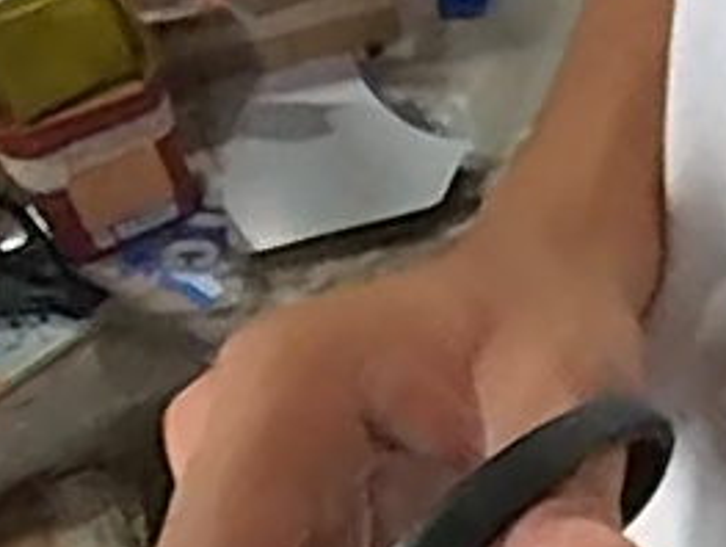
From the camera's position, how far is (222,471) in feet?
0.793

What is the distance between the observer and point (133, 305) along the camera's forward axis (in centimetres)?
74.0

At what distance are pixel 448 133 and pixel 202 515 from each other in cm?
54.6

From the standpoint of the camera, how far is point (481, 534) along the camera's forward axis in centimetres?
21.9

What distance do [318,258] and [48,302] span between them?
130 millimetres

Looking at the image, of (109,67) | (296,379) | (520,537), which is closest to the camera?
(520,537)

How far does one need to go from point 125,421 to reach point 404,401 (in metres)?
0.471

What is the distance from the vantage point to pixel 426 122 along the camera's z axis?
77.7 centimetres

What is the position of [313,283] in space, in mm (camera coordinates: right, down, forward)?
(-23, 4, 737)

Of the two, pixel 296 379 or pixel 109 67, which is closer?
pixel 296 379

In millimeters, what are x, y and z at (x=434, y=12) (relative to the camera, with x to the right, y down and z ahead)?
(38, -140, 818)

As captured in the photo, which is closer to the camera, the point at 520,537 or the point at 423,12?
the point at 520,537

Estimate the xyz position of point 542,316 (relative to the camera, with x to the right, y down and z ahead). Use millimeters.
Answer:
(31, 7, 262)

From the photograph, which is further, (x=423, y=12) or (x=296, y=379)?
(x=423, y=12)

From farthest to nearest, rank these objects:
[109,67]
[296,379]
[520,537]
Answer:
[109,67] > [296,379] > [520,537]

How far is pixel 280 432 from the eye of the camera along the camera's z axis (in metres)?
0.245

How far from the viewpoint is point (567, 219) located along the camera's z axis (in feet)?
0.999

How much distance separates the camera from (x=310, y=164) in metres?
0.774

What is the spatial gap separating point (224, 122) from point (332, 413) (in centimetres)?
56.0

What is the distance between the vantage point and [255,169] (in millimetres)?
775

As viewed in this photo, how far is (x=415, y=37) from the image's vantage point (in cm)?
81.2

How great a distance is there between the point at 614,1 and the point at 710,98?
74 mm

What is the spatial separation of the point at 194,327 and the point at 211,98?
137 millimetres
